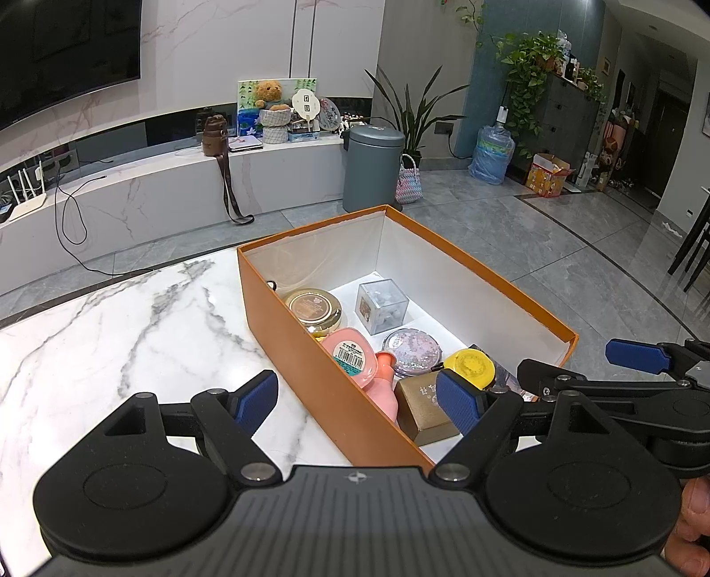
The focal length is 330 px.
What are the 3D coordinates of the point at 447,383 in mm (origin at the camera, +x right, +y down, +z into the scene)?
(36, 34, 124)

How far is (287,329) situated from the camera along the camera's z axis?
0.27 metres

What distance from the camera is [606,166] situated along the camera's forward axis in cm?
309.7

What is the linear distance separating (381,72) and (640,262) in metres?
2.04

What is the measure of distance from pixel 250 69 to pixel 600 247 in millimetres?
2182

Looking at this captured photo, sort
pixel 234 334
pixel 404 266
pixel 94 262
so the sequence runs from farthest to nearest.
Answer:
pixel 94 262 → pixel 404 266 → pixel 234 334

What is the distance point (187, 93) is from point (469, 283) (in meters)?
1.43

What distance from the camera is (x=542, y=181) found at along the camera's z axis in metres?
2.11

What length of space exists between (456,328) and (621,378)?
3.231ft

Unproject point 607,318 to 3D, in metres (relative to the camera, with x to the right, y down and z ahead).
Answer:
(1.090, 0.094, 1.128)

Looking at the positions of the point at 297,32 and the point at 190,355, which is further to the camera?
the point at 297,32

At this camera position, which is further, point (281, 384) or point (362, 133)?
point (362, 133)

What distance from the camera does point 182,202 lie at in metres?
1.19

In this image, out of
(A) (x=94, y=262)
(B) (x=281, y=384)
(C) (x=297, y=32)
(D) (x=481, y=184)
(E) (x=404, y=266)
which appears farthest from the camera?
(D) (x=481, y=184)

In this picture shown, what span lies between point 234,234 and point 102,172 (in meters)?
0.70

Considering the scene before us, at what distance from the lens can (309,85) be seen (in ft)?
4.47

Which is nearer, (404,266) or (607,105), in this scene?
(404,266)

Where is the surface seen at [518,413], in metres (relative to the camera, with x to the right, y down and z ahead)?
(0.047, 0.034, 0.084)

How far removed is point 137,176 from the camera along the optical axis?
3.331 feet

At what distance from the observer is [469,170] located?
2.23 m

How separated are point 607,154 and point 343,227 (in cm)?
486.6

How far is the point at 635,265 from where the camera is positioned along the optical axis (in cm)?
156.4

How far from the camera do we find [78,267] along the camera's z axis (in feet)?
3.38
